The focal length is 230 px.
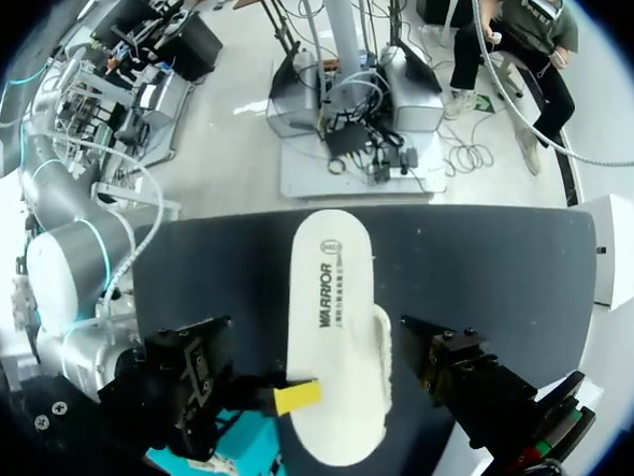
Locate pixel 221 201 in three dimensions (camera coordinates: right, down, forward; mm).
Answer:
(-569, -221, 1270)

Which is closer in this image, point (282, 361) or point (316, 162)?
point (282, 361)

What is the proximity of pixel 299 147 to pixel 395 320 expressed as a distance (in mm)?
984

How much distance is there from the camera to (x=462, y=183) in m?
0.97

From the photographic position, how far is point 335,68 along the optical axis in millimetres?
1033

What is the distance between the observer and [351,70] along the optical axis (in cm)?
75.8

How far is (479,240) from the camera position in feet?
0.97

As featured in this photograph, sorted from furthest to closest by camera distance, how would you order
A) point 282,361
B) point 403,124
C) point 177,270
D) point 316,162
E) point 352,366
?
1. point 316,162
2. point 403,124
3. point 177,270
4. point 282,361
5. point 352,366

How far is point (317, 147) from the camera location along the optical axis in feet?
3.48

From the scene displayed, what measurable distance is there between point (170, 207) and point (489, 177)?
1.95 metres

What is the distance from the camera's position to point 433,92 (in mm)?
715

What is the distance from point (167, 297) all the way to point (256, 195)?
87.0cm

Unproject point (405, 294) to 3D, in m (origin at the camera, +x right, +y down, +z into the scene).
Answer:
(0.134, 0.086, 0.319)

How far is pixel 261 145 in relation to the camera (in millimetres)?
1236

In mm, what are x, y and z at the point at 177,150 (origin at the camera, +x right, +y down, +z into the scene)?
(-1066, -674, 1416)

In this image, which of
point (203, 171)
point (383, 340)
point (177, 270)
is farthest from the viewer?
point (203, 171)

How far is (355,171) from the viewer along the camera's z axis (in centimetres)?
101.2

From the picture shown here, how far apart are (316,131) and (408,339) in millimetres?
1054

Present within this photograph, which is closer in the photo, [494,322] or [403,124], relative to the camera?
[494,322]

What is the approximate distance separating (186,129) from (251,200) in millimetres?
943

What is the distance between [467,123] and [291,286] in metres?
1.39

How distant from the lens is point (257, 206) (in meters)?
1.21

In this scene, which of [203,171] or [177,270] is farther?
[203,171]
